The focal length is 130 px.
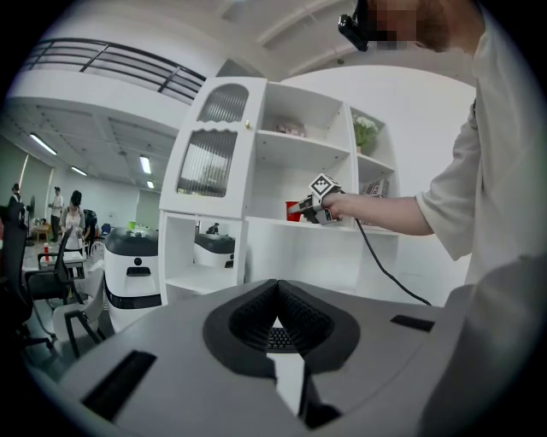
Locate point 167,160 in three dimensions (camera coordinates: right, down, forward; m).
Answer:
(-2.211, -1.168, 2.068)

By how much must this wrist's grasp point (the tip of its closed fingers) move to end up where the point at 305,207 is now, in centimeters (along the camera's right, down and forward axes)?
(10.0, -8.5, 33.9)

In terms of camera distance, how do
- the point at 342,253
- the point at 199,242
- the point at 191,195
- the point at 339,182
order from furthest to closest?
the point at 199,242
the point at 342,253
the point at 339,182
the point at 191,195

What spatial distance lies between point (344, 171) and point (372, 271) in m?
0.582

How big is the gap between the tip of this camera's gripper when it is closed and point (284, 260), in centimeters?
113.3

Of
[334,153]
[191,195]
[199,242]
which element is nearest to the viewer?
[191,195]

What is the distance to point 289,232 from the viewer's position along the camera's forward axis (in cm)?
118.1

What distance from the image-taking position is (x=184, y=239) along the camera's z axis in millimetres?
506

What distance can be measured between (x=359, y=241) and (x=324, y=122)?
775 mm

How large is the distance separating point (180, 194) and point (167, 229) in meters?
0.141

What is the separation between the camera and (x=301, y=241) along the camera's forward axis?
107.8 cm

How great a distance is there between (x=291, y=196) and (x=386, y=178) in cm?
52.9

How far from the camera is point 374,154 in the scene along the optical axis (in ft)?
2.030

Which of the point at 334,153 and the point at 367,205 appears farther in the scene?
the point at 334,153

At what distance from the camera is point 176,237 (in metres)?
0.445

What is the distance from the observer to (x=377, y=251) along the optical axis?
0.590 m

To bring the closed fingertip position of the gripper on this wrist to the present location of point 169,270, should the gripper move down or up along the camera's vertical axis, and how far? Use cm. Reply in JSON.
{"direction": "down", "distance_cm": 15.4}

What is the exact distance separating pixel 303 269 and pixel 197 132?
112.1cm

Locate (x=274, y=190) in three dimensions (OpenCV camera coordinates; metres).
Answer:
(-0.001, -0.136, 0.665)

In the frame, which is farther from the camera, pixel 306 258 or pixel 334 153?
pixel 306 258

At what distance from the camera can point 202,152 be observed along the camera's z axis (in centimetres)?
39.7

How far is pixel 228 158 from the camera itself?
1.320ft

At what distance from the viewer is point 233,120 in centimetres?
40.2

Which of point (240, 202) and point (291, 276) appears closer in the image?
point (240, 202)

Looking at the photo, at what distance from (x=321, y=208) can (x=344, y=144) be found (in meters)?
0.365

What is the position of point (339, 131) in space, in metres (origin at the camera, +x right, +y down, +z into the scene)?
(0.327, -0.435, 0.542)

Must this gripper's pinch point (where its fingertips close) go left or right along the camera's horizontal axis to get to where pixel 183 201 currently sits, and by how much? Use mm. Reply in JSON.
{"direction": "left", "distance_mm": 310}
